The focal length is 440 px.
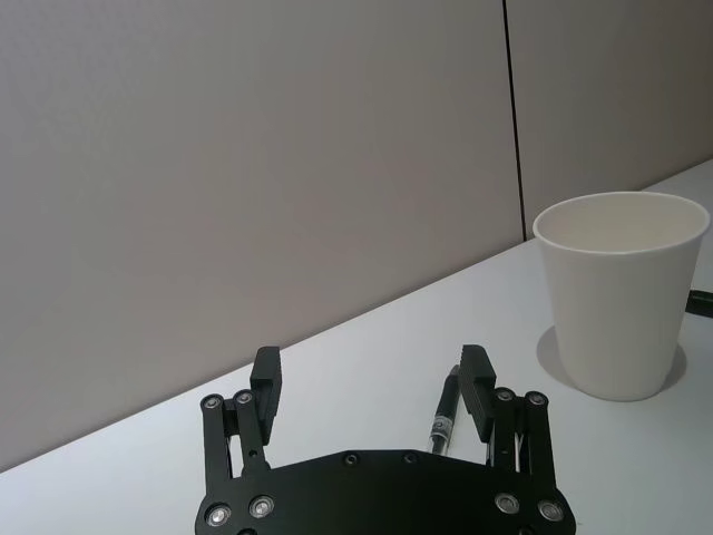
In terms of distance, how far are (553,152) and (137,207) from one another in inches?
16.88

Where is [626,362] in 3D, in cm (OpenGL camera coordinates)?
(15.5, -5.3, -24.8)

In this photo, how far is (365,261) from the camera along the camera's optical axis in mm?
437

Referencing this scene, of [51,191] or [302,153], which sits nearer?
[51,191]

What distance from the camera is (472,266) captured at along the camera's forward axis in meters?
0.48

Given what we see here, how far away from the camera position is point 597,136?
1.671 feet

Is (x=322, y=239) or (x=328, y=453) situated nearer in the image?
(x=328, y=453)

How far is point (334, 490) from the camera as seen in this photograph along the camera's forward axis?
4.46 inches

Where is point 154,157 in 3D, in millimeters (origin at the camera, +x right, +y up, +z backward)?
(-153, 85, -332)

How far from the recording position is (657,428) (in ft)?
0.83

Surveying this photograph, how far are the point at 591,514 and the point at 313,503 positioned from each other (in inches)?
7.15

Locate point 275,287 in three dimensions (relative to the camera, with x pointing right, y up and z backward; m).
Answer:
(-0.074, -0.016, -0.406)

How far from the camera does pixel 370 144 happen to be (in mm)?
400

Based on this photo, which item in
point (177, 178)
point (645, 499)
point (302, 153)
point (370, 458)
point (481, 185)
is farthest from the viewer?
point (481, 185)

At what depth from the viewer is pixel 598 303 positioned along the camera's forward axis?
232 millimetres

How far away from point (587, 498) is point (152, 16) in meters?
0.41

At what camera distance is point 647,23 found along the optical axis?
48.1cm

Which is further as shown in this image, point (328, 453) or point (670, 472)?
point (328, 453)

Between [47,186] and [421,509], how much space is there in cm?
33.3

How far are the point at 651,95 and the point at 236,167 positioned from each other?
49.7 centimetres

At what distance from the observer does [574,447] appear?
25.5cm

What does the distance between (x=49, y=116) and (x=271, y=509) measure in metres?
0.31

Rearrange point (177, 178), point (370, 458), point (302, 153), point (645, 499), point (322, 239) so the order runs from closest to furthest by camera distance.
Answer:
1. point (370, 458)
2. point (645, 499)
3. point (177, 178)
4. point (302, 153)
5. point (322, 239)
